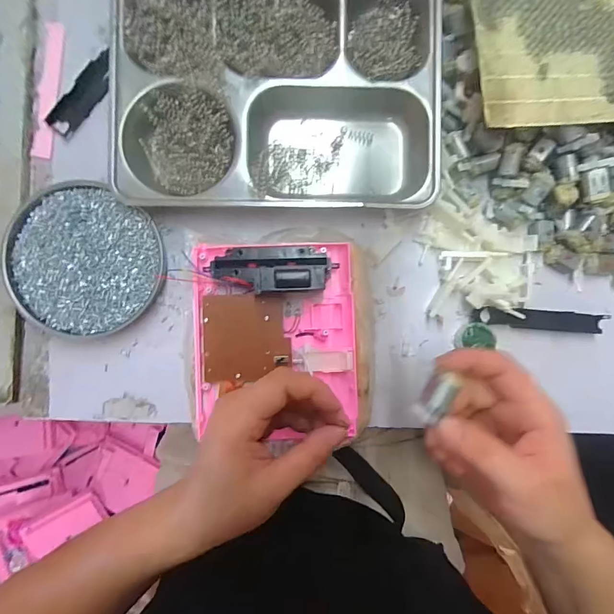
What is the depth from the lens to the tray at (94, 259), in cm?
33.6
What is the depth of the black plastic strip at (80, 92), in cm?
34.9
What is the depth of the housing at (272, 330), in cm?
30.9
